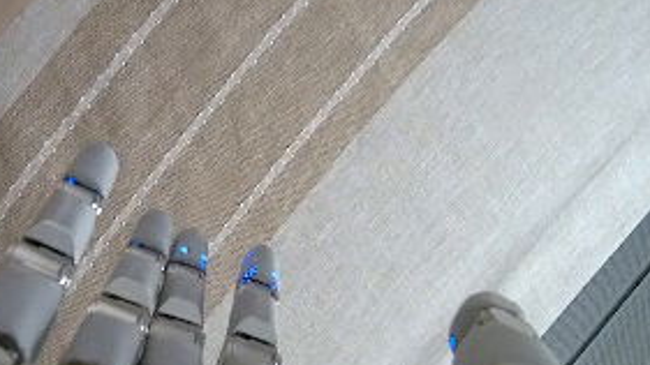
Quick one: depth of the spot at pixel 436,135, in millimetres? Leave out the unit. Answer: 763
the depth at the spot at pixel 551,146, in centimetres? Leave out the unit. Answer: 85.1
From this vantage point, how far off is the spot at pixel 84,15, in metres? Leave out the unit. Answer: 0.562
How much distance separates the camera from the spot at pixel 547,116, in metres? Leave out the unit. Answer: 0.843
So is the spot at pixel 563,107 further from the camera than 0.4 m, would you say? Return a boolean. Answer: true
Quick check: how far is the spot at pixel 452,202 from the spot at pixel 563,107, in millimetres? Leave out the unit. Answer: 214
